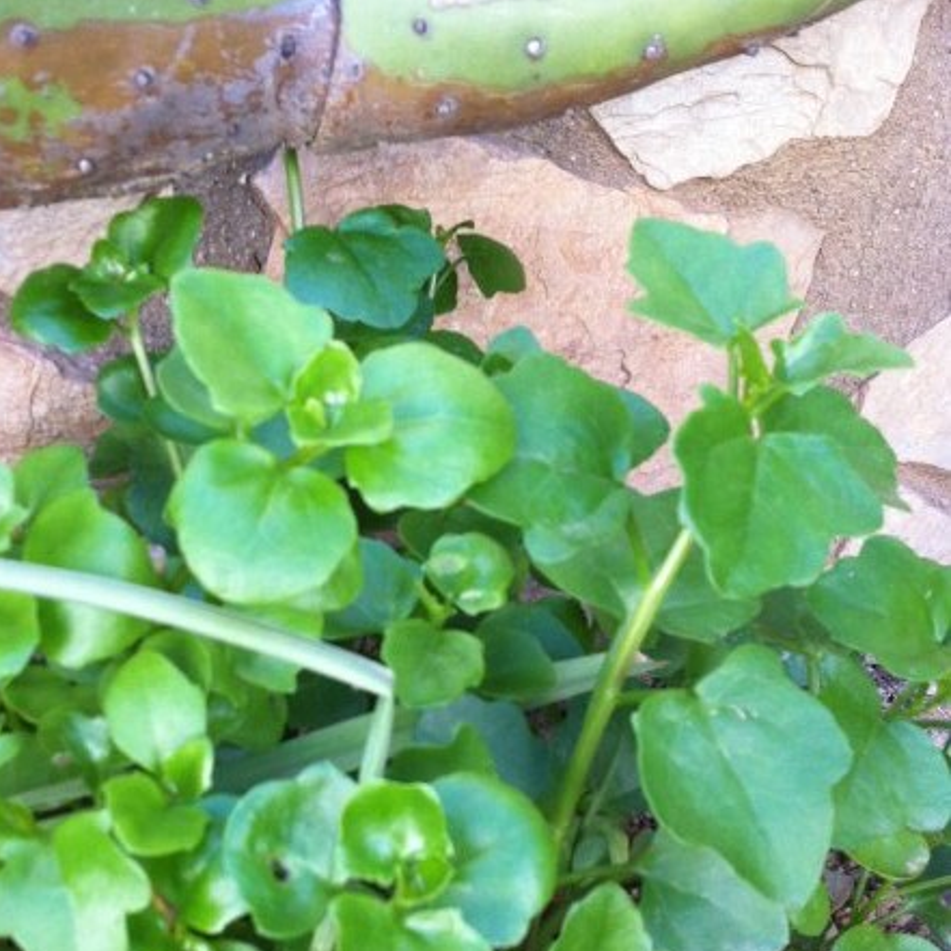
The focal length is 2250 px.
How far is the plant stem at (613, 686) from me, looking through this camera? (in cm) A rough figure will do.
The distance between the lens and the plant stem at (613, 686) is 51 centimetres.
Please report the distance between the lens and the plant leaf at (747, 770). (in cm) A rough figure will do.
The plant leaf at (747, 770) is at a depth of 48 centimetres.
In terms of depth, which comes first from the camera: the point at (376, 33) or the point at (559, 152)?
Comparing how far the point at (376, 33) and the point at (559, 152) are from the camera, the nearer is the point at (376, 33).
How much extra depth does the point at (305, 63) have over the point at (798, 550)? (in cm) A rough figure will do.
Relative to the camera, the point at (305, 63) is deeper than the point at (798, 550) by 16 centimetres.
How much is the distance from the plant stem at (613, 686) to the plant leaf at (747, 770)? (in cm) A rough figure will do.
From the plant stem at (613, 686) to the plant leaf at (747, 770) it is 5 centimetres.
